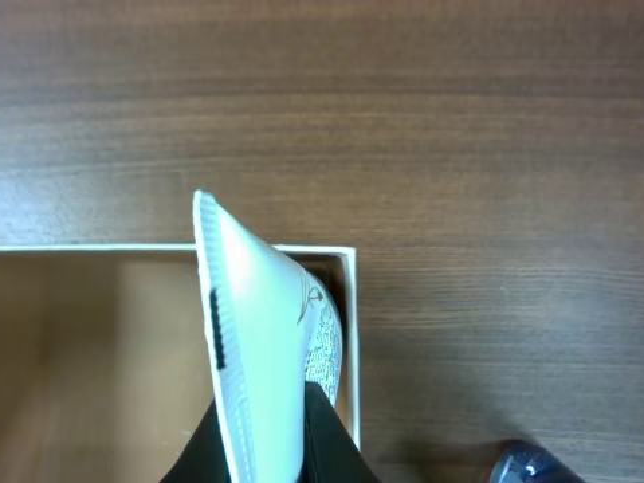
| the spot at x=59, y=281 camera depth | 261 millimeters. |
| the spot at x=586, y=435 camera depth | 285 millimeters. |
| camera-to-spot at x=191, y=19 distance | 287 millimeters. |
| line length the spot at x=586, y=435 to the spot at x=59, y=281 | 344 millimeters. |
